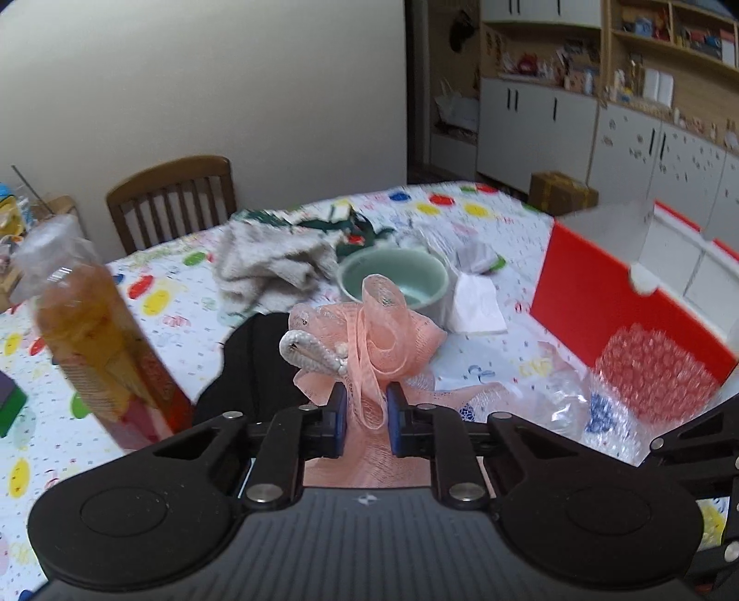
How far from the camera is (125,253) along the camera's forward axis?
3.331 ft

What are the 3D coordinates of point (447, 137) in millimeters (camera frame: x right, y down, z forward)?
(724, -1508, 2734)

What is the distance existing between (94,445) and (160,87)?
1.070 m

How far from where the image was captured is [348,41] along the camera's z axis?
971 millimetres

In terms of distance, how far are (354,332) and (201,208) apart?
110.7 cm

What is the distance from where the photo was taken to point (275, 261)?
1.144 feet

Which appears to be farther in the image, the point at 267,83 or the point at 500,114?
the point at 500,114

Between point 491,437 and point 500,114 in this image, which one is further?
point 500,114

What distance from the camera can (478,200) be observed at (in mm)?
587

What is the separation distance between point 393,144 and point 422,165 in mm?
2012

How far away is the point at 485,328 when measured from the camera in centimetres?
32.5

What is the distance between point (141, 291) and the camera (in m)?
0.400

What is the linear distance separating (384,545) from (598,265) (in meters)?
0.284

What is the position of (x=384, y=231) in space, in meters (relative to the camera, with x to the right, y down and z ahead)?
(0.026, -0.105, 0.471)

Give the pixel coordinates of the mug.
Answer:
(392,282)

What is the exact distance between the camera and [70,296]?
0.138m

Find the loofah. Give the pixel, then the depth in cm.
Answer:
(370,333), 15.3 cm

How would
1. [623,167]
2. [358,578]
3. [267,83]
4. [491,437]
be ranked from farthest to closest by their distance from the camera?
[623,167] → [267,83] → [491,437] → [358,578]

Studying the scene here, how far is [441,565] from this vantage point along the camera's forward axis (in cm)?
4.1
